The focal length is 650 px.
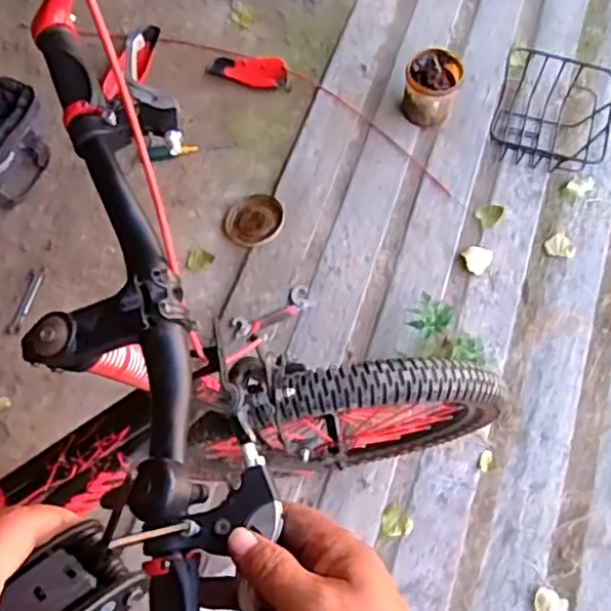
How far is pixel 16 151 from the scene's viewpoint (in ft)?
4.561

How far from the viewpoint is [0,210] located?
140.0 centimetres

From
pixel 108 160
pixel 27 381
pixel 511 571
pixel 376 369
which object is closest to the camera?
pixel 108 160

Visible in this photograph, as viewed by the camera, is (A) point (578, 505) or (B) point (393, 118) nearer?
(A) point (578, 505)

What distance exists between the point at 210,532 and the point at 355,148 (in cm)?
120.5

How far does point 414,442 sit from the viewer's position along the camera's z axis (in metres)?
1.103

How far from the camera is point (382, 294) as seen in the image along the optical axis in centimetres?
133.2

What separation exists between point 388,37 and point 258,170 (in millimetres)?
483

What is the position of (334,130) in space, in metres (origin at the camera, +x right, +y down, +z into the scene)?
(0.066, -0.395, 1.468)

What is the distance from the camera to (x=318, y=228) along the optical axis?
4.514 feet

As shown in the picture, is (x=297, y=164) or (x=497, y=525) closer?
(x=497, y=525)

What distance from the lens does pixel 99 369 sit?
493 mm

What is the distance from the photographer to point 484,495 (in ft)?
3.869

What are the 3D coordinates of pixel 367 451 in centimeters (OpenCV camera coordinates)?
(10.9, 25.7, 114.1)

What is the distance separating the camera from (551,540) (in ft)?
3.694

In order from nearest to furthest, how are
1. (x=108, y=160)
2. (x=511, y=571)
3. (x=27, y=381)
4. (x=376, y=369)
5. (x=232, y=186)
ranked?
(x=108, y=160) < (x=376, y=369) < (x=511, y=571) < (x=27, y=381) < (x=232, y=186)

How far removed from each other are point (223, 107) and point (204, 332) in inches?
21.80

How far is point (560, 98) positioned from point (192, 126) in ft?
2.755

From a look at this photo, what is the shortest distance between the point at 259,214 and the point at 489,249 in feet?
1.596

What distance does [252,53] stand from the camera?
1.551 metres

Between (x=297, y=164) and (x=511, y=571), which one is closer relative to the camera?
(x=511, y=571)

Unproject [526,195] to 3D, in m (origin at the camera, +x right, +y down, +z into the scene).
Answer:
(0.478, -0.238, 1.405)

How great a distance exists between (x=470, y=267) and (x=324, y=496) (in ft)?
1.795
